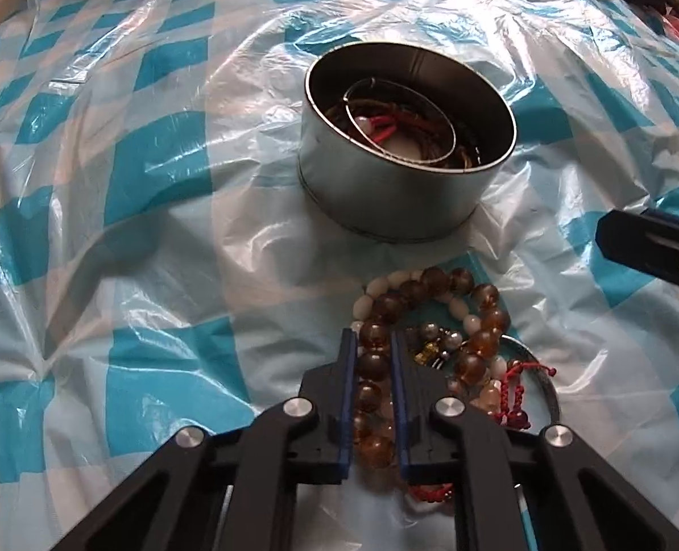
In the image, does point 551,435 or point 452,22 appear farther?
point 452,22

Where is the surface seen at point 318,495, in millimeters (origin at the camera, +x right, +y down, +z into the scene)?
(-8, 70, 95)

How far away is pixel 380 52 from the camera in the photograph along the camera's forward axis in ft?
0.51

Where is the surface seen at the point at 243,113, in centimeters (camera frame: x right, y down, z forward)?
(-5.3, -8.5, 16.8)

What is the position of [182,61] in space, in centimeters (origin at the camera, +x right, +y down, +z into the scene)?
(-10.7, -13.8, 18.2)

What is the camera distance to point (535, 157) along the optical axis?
0.588 ft

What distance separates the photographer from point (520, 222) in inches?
6.30

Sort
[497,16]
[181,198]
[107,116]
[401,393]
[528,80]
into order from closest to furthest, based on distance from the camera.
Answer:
[401,393] < [181,198] < [107,116] < [528,80] < [497,16]

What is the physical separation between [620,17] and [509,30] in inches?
18.45

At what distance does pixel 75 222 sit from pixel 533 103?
0.28 meters

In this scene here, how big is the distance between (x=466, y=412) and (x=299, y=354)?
0.07 metres

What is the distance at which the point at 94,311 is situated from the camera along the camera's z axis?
0.13 m

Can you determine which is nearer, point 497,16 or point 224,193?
point 224,193

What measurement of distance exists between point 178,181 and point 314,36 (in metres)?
0.15

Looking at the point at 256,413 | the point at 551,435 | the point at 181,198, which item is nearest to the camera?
the point at 551,435

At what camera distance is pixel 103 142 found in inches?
6.09

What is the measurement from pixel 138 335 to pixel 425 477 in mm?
116

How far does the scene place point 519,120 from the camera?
0.599 ft

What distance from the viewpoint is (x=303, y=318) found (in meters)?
0.13

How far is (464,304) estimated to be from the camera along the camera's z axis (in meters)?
0.13

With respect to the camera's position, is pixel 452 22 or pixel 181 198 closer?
pixel 181 198

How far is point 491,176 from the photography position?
0.419 ft

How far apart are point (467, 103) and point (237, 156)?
12.2 cm
